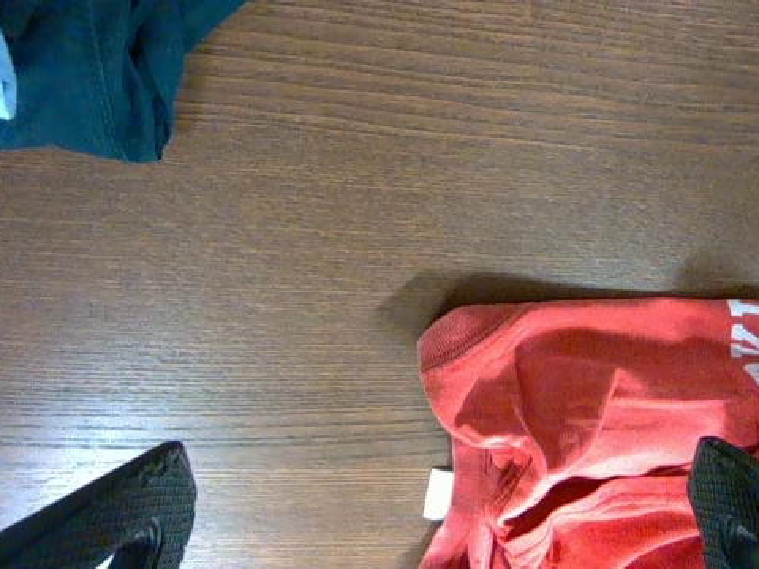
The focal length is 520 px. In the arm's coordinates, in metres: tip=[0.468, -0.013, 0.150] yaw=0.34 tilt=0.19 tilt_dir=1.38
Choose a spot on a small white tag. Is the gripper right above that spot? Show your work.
Small white tag: pixel (441, 476)
Spot straight below the gripper: (413, 260)
Offset right in the picture: about 0.015 m
Offset up in the picture: about -0.125 m
Picture right, in the arm's axes = (cos(yaw), sin(yaw)) = (cos(0.34), sin(0.34)) = (0.943, 0.333)
Picture up, in the arm's axes = (-sin(yaw), cos(yaw)) = (-0.333, 0.943)
Move = offset right * picture right + offset up * picture up = 0.015 * (0.943, 0.333) + (-0.125) * (-0.333, 0.943) = (0.056, -0.113) m
Target = tip + move = (0.468, -0.013) + (0.056, -0.113) = (0.524, -0.126) m
Length of the move = sqrt(0.056^2 + (-0.113)^2) = 0.126 m
Lined up (within 0.02 m)? 0.126 >= 0.02, so no
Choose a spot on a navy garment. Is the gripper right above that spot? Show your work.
Navy garment: pixel (98, 49)
Spot straight below the gripper: (413, 260)
Offset right in the picture: about -0.106 m
Offset up in the picture: about 0.086 m
Picture right, in the arm's axes = (cos(yaw), sin(yaw)) = (cos(0.34), sin(0.34)) = (0.943, 0.333)
Picture up, in the arm's axes = (-sin(yaw), cos(yaw)) = (-0.333, 0.943)
Move = offset right * picture right + offset up * picture up = -0.106 * (0.943, 0.333) + 0.086 * (-0.333, 0.943) = (-0.129, 0.046) m
Target = tip + move = (0.468, -0.013) + (-0.129, 0.046) = (0.339, 0.033) m
Length of the move = sqrt((-0.129)^2 + 0.046^2) = 0.137 m
Lined up (within 0.02 m)? 0.137 >= 0.02, so no
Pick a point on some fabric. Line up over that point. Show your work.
Fabric: pixel (582, 388)
Spot straight below the gripper: (413, 260)
Offset right in the picture: about 0.078 m
Offset up in the picture: about -0.055 m
Picture right, in the arm's axes = (cos(yaw), sin(yaw)) = (cos(0.34), sin(0.34)) = (0.943, 0.333)
Picture up, in the arm's axes = (-sin(yaw), cos(yaw)) = (-0.333, 0.943)
Move = offset right * picture right + offset up * picture up = 0.078 * (0.943, 0.333) + (-0.055) * (-0.333, 0.943) = (0.092, -0.026) m
Target = tip + move = (0.468, -0.013) + (0.092, -0.026) = (0.560, -0.039) m
Length of the move = sqrt(0.092^2 + (-0.026)^2) = 0.096 m
Lined up already (within 0.02 m)? 0.096 >= 0.02, so no
